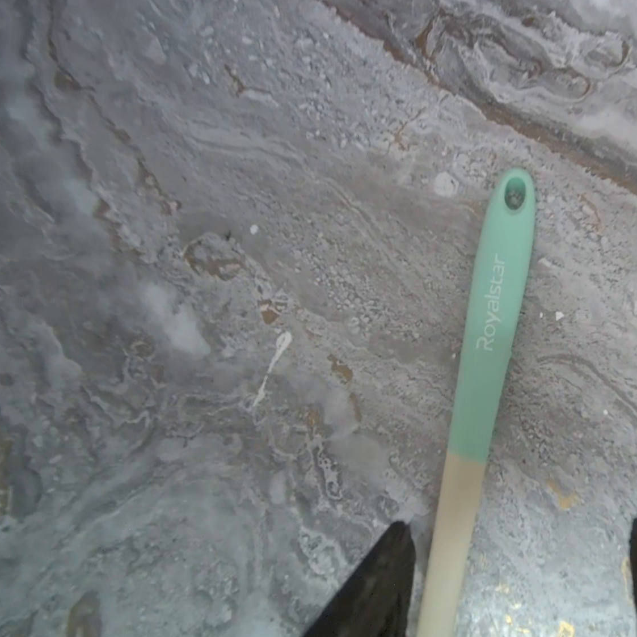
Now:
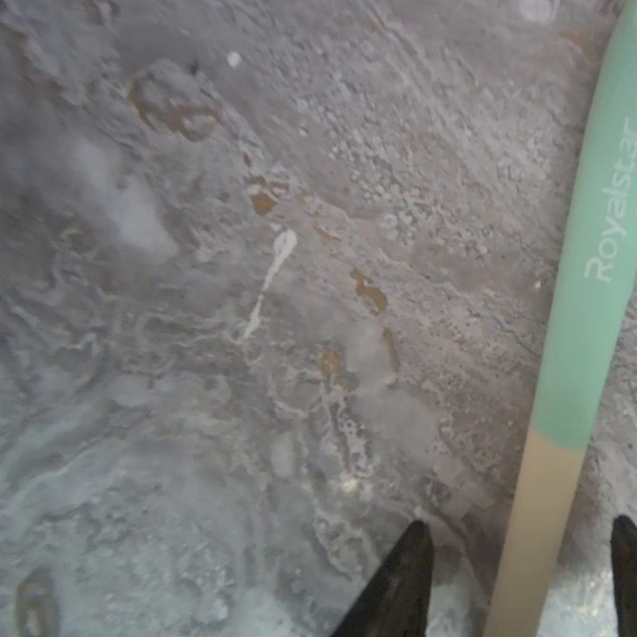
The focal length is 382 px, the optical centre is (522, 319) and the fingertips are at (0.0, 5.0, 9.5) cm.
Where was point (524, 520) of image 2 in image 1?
[446, 514]
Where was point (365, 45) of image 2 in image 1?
[337, 216]
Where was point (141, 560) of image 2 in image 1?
[168, 578]
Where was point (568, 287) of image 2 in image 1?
[466, 356]
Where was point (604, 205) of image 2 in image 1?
[486, 304]
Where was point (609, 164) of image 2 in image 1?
[487, 280]
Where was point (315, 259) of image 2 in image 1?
[304, 349]
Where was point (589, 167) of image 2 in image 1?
[476, 281]
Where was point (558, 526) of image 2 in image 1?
[470, 519]
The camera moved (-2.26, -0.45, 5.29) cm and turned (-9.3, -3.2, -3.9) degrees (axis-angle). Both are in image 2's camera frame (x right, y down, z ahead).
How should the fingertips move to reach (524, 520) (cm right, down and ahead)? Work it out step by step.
In image 1: (446, 514)
Lens distortion: small
With the camera's turn undone = (446, 514) rotated by (9.3, 3.2, 3.9) degrees = (462, 435)
Shift in y = 435 − 520 = -85 px
Pixels from centre = 435 − 319 = 116 px
Depth = (focal length × move down − pixels from centre × move ahead) ÷ shift = (382 × (-0.45) − 116 × 5.29) ÷ (-85) = (-171.9 − 613.64) ÷ (-85) = -785.54 ÷ (-85) = 9.2 cm
Right of the camera ≈ 0.0 cm
Down from the camera ≈ 4.5 cm
From the fingertips = (right, down, depth) − fingertips = (0.0, 4.5, 9.2) − (0.0, 5.0, 9.5) = (0.0, -0.5, -0.3) cm
If I closed now, would that point be between the fingertips? yes
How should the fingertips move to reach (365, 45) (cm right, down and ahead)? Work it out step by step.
In image 1: (337, 216)
Lens distortion: small
With the camera's turn undone = (337, 216) rotated by (9.3, 3.2, 3.9) degrees = (362, 137)
Shift in y = 137 − 45 = 92 px
Pixels from centre = 137 − 319 = -182 px
Depth = (focal length × move down − pixels from centre × move ahead) ÷ shift = (382 × (-0.45) − (-182) × 5.29) ÷ 92 = (-171.9 − (-962.78)) ÷ 92 = 790.88 ÷ 92 = 8.6 cm
Right of the camera ≈ -3.5 cm
Down from the camera ≈ -5.8 cm
From the fingertips = (right, down, depth) − fingertips = (-3.5, -5.8, 8.6) − (0.0, 5.0, 9.5) = (-3.5, -10.8, -0.9) cm
If I closed now, would that point be between the fingertips? no
